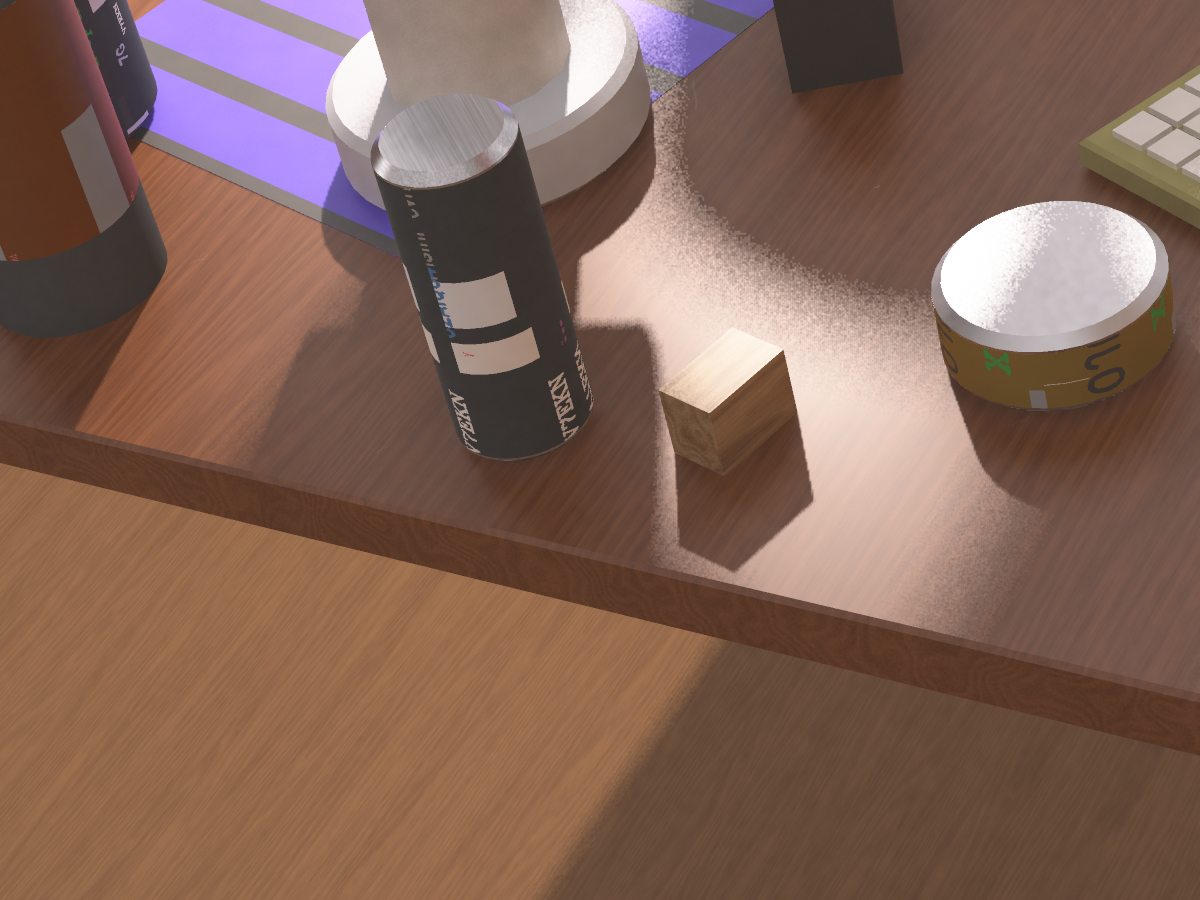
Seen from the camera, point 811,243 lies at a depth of 1.3 m.
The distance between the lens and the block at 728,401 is 1.2 m.
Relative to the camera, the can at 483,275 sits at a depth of 1.1 m.
